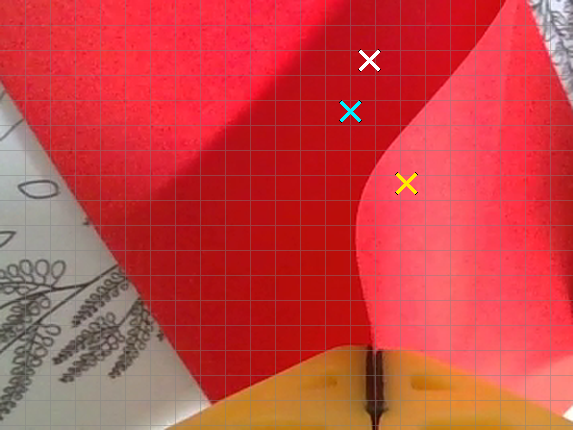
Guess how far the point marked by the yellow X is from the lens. About 121 millimeters.
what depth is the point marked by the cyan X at 117 millimeters, roughly.
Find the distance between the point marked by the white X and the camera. Around 117 millimeters.
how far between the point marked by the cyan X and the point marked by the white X I get 11 millimeters.
